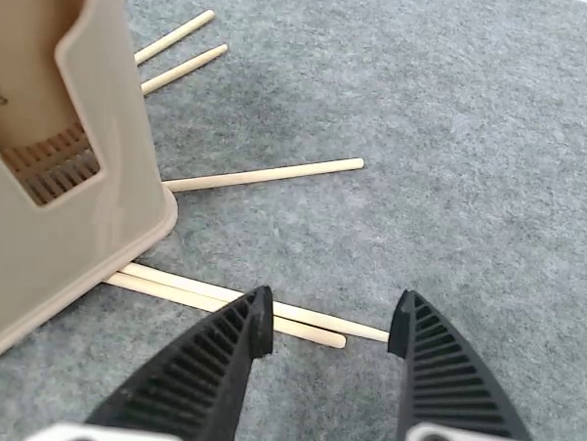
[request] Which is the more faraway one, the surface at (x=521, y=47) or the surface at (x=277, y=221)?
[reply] The surface at (x=521, y=47).
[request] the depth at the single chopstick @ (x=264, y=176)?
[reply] 226 millimetres.
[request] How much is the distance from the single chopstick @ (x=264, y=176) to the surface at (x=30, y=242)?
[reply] 111 millimetres.
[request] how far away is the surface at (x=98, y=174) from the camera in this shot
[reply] 149 millimetres.
